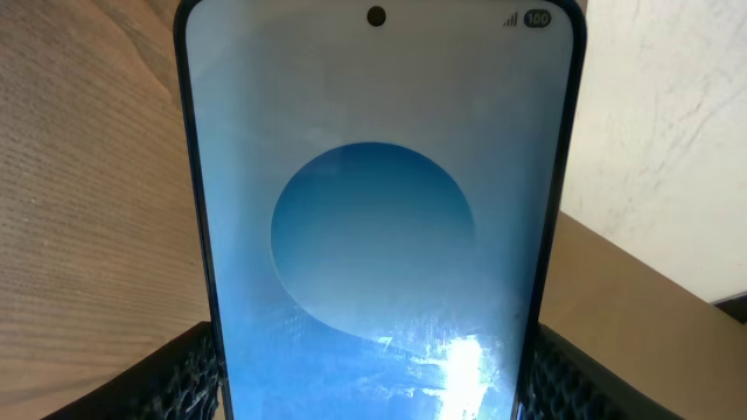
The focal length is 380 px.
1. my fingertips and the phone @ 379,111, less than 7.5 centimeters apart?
yes
